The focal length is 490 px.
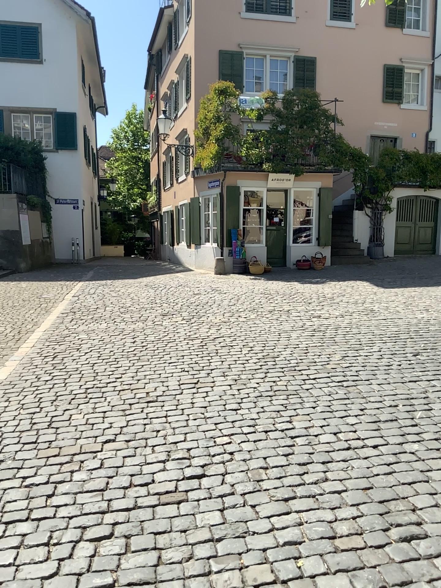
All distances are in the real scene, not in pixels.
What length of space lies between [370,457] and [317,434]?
1.48ft

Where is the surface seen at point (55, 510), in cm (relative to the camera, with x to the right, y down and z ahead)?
(-92, 121, 272)

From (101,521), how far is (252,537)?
0.82 meters

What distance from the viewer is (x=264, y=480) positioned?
296cm

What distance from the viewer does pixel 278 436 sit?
11.6 feet

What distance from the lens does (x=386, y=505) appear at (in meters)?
2.67

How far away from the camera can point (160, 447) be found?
3.46 meters

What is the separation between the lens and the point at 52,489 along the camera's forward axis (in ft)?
9.64

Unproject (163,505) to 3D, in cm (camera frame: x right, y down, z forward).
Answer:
(-33, 119, 274)

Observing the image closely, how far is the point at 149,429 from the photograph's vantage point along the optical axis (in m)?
3.80

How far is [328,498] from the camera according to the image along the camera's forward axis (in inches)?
108

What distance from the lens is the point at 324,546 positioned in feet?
7.71

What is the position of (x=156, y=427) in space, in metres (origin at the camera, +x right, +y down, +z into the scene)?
(-0.51, 1.05, 3.83)

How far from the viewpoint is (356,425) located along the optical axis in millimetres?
3668
